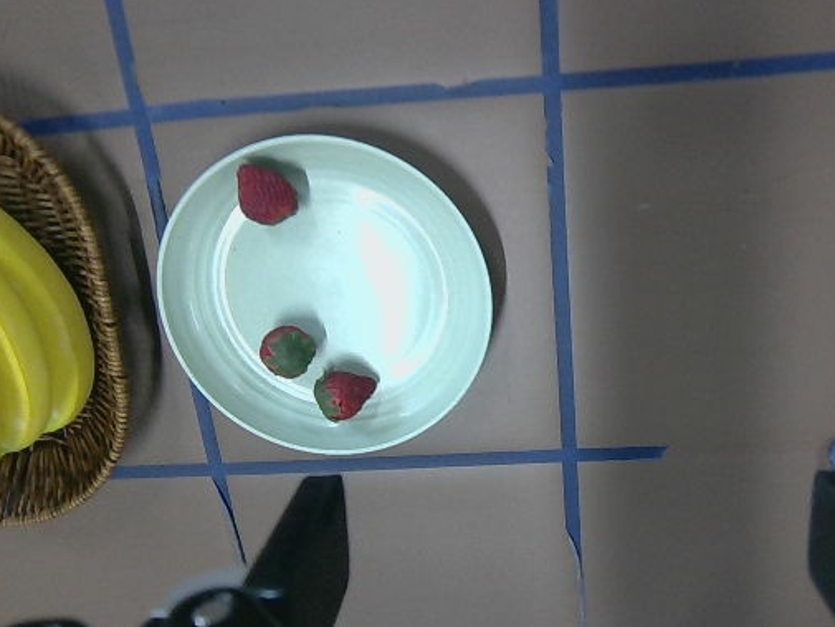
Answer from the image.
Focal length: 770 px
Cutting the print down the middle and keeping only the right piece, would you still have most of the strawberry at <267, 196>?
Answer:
No.
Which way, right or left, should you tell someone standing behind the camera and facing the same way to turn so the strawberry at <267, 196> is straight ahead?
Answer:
Left.
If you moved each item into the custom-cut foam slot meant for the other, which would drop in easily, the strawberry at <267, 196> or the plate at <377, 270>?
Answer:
The strawberry.
